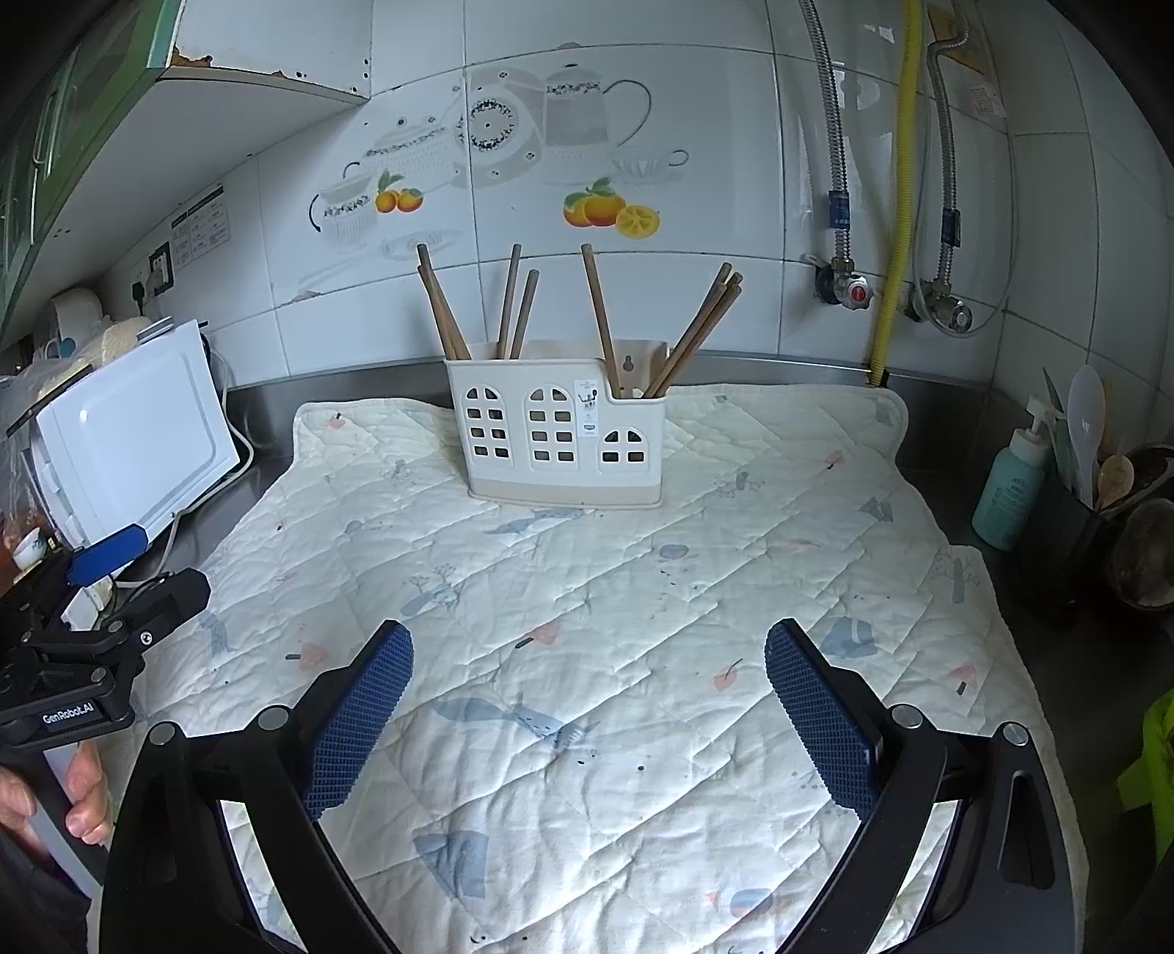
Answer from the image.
Operator: How wide should I open the fingers to get around the basket seen at 544,432? (in cm) Use a full sentence.
Robot: To fit around the basket seen at 544,432, the fingers should spread 19 centimetres.
Operator: Report the point-to-point distance between the basket seen at 544,432 and the yellow hose seen at 902,246. (in cm) Use a full sentence.
Robot: Measured point to point, the basket seen at 544,432 and the yellow hose seen at 902,246 are 43 centimetres apart.
